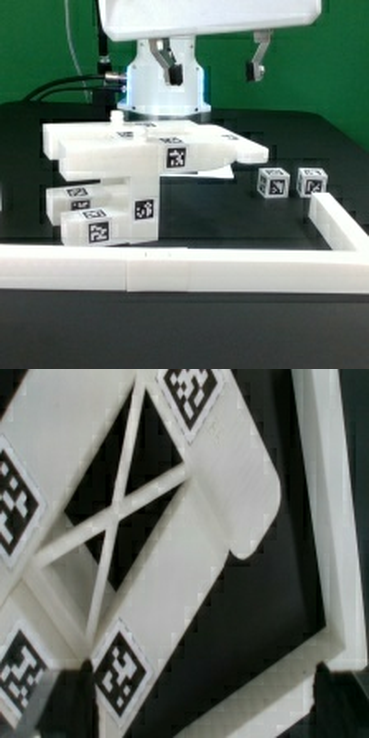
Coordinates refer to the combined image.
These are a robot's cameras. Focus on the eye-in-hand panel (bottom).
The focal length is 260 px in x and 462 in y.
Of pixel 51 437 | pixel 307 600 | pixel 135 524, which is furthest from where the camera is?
pixel 307 600

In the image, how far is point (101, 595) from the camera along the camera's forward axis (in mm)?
140

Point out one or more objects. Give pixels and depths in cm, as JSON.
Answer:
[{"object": "white border rail", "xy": [330, 468], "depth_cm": 21.0}]

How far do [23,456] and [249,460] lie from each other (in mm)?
111

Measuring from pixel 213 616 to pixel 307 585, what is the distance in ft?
0.308

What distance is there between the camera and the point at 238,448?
13.9cm

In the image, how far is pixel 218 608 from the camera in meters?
0.245

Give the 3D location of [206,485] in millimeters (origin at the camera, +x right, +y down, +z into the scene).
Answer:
(10, -20, 139)

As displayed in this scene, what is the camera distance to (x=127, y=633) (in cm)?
13.6

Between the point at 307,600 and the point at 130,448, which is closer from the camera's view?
the point at 130,448

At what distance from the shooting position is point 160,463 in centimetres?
22.1

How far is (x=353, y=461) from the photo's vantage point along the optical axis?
243 mm

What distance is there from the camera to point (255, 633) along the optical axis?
9.98 inches

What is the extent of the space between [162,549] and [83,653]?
0.055 meters

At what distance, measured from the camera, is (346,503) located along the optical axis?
21.7cm

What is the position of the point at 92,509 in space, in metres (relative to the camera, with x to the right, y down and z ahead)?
(-0.079, -0.019, 0.219)

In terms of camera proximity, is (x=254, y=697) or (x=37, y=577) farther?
(x=254, y=697)

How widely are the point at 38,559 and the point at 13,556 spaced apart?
1.1cm
